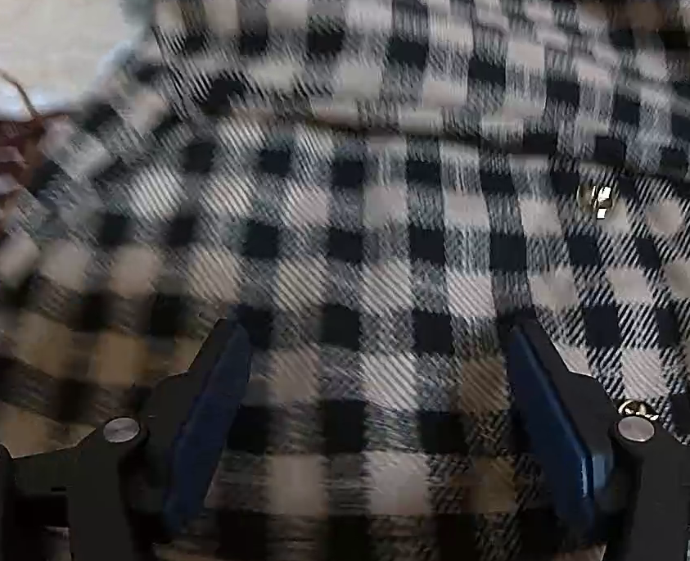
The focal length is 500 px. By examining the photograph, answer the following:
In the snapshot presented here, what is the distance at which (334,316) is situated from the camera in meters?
0.14

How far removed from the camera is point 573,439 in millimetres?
76

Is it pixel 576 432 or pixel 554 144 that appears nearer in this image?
pixel 576 432

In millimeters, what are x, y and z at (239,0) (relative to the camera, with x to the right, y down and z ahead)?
(-39, -96, 154)

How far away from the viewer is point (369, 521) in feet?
0.36

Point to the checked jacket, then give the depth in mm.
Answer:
(426, 174), 160 mm

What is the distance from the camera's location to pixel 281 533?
108mm

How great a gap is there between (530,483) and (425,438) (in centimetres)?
2.9

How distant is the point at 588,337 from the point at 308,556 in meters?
0.09

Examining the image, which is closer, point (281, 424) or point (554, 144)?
point (281, 424)

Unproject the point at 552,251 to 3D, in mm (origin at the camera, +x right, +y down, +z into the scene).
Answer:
(63, -8, 146)

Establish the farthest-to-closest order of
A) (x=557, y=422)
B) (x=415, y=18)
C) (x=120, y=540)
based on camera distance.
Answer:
(x=415, y=18) → (x=557, y=422) → (x=120, y=540)

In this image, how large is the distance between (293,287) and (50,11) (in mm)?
214

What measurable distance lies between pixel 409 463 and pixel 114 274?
98 millimetres

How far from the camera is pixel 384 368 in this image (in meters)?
0.13

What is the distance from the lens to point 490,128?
155mm

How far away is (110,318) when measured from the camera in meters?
0.13

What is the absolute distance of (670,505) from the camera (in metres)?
0.06
